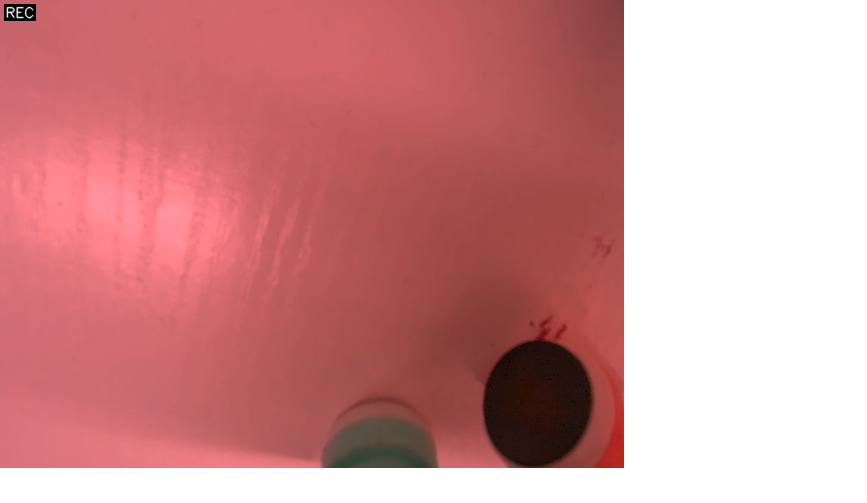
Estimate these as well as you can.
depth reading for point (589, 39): 7.5 cm
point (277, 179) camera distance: 8.6 cm
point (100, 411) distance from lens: 10.5 cm
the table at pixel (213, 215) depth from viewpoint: 8.9 cm
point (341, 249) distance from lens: 9.0 cm
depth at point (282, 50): 7.9 cm
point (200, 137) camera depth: 8.4 cm
